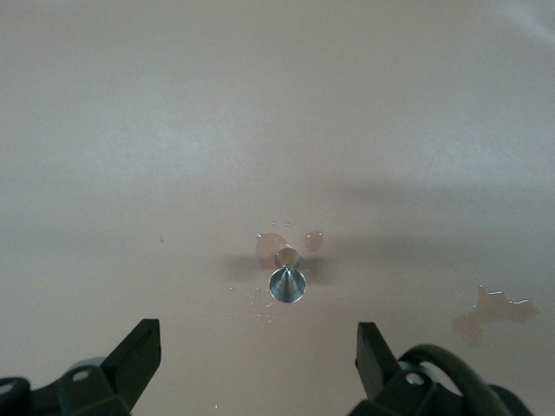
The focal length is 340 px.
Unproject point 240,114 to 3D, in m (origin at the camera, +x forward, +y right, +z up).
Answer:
(0.515, -0.061, 0.149)

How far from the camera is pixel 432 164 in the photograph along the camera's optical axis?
20.60 inches

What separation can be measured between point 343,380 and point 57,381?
21.95 inches

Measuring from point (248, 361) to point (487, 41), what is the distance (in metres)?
0.634

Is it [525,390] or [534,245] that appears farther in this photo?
[525,390]

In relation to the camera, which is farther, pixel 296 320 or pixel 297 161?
pixel 296 320

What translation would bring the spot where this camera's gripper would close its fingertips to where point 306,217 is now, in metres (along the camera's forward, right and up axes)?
(0.372, 0.052, 0.054)

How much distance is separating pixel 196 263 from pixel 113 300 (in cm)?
15.7

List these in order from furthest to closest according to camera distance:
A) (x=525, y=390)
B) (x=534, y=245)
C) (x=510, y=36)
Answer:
(x=525, y=390) → (x=534, y=245) → (x=510, y=36)

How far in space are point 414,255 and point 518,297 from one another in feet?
0.625

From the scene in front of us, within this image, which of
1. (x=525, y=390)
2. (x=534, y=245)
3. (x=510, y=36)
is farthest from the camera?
(x=525, y=390)

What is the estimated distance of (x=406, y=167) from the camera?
20.64 inches

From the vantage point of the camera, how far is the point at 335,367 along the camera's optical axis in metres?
0.572

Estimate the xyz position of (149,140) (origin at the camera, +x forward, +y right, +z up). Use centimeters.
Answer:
(52.1, -20.3, 11.0)

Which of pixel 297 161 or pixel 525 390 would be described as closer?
pixel 297 161

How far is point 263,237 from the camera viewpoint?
541mm

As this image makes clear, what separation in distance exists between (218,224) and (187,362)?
0.250m

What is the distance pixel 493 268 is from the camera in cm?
54.5

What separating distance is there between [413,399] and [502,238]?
54.8cm

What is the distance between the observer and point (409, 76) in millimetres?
506

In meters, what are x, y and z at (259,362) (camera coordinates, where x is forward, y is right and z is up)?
(0.573, -0.035, -0.259)

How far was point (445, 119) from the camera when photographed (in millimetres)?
514

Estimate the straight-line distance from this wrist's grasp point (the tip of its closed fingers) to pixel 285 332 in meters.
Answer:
0.425

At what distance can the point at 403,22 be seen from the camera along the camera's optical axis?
495 mm

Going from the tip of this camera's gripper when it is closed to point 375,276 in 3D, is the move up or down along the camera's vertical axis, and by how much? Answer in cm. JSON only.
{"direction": "down", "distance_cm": 4.3}

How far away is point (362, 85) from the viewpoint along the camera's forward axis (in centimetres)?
50.8

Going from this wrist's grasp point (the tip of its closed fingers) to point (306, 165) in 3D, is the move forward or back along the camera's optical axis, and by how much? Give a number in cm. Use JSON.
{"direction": "forward", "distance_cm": 36.0}
